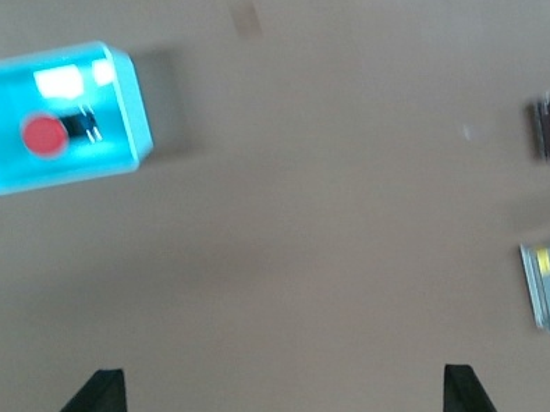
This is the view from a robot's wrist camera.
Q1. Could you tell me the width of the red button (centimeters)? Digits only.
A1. 4

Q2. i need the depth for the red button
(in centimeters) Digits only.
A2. 47

